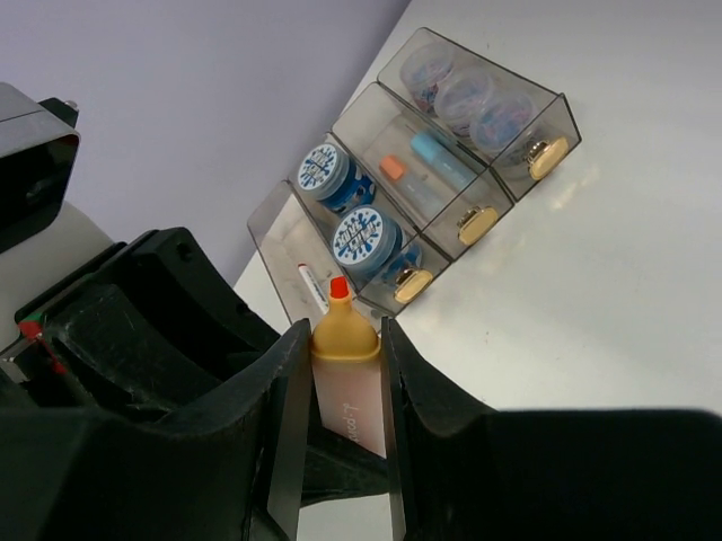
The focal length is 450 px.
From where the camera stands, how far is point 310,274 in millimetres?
541

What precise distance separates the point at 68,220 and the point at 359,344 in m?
0.11

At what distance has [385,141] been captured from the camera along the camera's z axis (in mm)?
552

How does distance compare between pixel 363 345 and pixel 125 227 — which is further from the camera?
pixel 125 227

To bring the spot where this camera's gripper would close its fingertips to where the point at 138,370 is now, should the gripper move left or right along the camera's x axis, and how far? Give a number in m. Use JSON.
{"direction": "left", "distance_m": 0.063}

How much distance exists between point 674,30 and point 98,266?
1.550 ft

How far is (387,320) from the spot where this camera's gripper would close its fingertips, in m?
0.01

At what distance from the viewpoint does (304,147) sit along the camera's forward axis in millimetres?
644

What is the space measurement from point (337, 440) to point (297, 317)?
30.5cm

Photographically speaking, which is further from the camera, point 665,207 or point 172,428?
point 665,207

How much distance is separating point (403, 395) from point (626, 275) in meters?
0.31

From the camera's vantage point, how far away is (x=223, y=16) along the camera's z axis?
513mm

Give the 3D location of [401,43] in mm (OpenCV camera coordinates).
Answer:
(52, -318, 611)

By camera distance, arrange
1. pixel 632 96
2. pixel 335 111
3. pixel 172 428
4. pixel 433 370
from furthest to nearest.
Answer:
pixel 335 111, pixel 632 96, pixel 433 370, pixel 172 428

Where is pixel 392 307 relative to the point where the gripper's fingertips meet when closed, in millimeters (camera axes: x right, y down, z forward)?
(33, 13, 284)

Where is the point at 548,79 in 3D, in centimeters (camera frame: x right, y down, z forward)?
(18.5, -19.4, 44.0)

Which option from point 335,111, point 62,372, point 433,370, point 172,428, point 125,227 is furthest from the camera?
point 335,111

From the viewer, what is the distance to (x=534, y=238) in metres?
0.39

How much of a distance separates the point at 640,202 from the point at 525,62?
0.21 m

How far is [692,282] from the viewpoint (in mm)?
306

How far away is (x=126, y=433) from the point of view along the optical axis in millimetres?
39

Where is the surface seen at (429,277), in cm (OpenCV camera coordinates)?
(6.0, 0.4, 40.7)

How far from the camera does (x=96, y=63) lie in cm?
45.8

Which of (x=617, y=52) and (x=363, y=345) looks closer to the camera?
(x=363, y=345)

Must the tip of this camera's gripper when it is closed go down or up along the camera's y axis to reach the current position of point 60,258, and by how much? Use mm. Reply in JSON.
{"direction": "up", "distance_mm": 24}

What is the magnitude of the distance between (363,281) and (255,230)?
0.21 metres

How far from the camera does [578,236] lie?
1.202 feet
